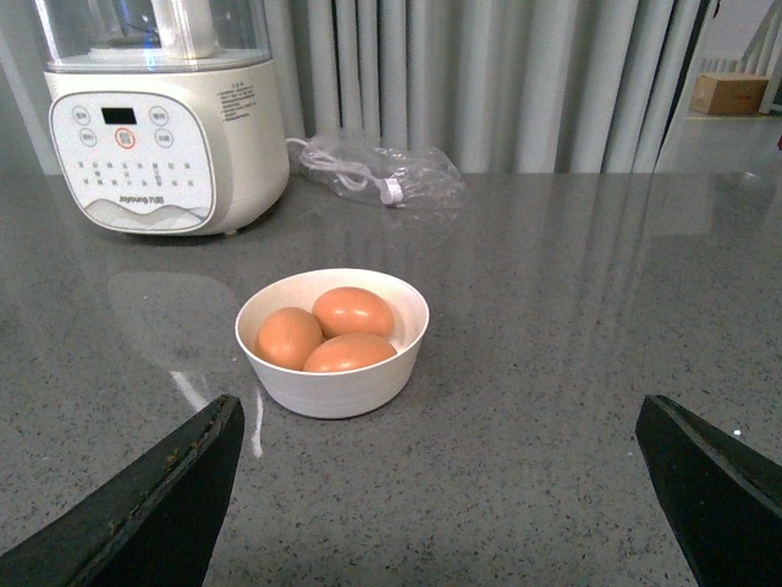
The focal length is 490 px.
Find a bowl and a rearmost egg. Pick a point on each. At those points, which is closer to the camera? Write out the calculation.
Bowl: at (336, 396), depth ~ 26.7 cm
Rearmost egg: at (353, 311), depth ~ 31.8 cm
Compare the depths: 26.7 < 31.8
Closer to the camera: bowl
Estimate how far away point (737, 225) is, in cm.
53.4
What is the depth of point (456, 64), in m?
0.67
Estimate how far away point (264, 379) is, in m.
0.28
